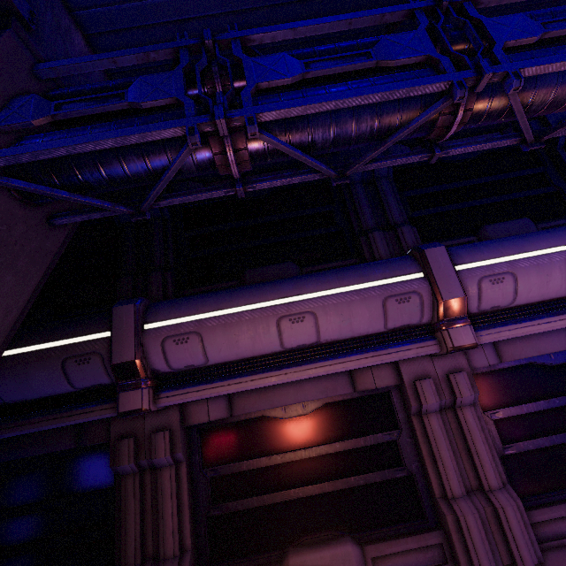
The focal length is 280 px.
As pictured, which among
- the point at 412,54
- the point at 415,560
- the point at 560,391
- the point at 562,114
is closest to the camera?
the point at 412,54

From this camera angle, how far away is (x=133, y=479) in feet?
14.8

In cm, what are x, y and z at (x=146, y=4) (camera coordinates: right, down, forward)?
(-181, -369, 375)

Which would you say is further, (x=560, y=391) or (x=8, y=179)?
(x=560, y=391)

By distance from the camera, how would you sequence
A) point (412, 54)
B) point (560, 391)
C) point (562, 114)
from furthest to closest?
point (562, 114) → point (560, 391) → point (412, 54)

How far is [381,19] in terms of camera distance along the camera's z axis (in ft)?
9.89

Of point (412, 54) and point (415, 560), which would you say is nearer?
point (412, 54)

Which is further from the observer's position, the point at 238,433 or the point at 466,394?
the point at 238,433

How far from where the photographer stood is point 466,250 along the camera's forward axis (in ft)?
15.7

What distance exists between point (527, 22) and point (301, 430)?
6108 mm

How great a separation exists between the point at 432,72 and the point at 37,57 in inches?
163

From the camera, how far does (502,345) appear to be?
527 cm

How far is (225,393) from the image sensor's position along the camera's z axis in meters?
4.45

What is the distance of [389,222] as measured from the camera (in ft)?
19.3

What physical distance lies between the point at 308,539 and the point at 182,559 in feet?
6.25

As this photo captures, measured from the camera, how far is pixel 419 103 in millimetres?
3006

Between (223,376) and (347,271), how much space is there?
2672 millimetres

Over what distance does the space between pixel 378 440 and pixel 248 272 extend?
12.6ft

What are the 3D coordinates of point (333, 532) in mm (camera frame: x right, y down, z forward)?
(809, 3973, 4500)

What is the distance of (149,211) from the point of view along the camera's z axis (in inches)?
138

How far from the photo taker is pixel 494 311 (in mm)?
4773

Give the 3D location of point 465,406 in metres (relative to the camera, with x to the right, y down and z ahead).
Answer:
(3.02, 2.04, 4.68)

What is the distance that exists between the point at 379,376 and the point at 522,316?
2563 millimetres
